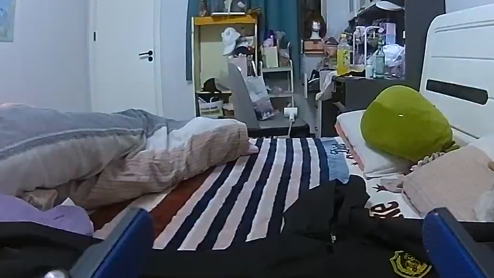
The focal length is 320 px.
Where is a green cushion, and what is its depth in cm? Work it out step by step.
Location: (401, 123)
Endpoints: (387, 153), (430, 102)
Apparent span = sqrt((430 - 387)^2 + (153 - 102)^2) = 67 px
Actual span: about 22.4 cm
Depth = focal length * actual span / apparent span = 320 * 22.4 / 67 = 107.0 cm
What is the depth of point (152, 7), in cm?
308.1
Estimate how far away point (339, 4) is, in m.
3.176
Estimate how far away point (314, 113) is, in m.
3.175
